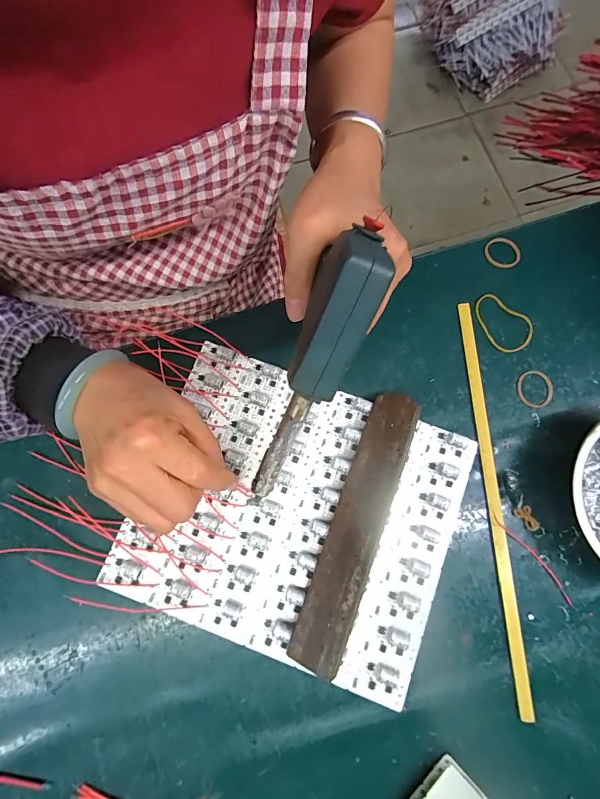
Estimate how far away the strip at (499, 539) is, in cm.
29.4
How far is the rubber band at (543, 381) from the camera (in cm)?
31.2
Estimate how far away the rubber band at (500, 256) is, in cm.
33.7
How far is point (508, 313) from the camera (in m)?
0.320
